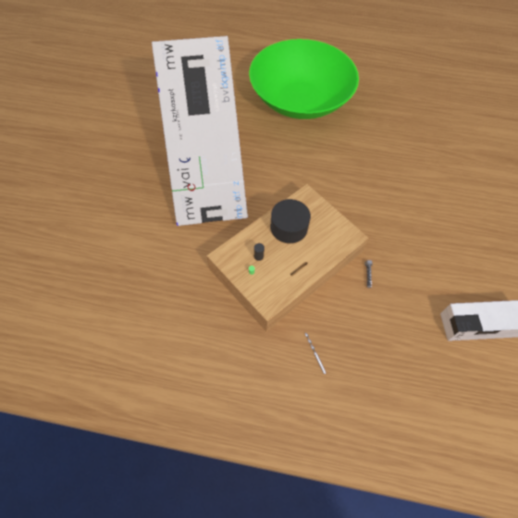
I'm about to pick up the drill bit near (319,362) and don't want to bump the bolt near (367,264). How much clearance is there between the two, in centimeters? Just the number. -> 10
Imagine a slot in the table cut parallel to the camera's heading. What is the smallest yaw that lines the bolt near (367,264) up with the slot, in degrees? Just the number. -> 4
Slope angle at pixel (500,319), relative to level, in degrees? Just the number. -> 0
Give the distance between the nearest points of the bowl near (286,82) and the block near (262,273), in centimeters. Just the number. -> 12
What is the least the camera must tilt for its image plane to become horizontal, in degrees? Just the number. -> 29
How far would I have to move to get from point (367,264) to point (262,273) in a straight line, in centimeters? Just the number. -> 14
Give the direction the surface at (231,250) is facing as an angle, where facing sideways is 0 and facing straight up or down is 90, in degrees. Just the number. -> 90
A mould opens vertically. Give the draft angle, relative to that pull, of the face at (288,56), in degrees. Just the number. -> 36
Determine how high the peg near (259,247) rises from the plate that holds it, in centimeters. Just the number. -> 2
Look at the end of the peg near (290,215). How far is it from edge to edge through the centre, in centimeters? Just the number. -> 5
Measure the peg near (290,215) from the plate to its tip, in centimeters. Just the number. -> 3
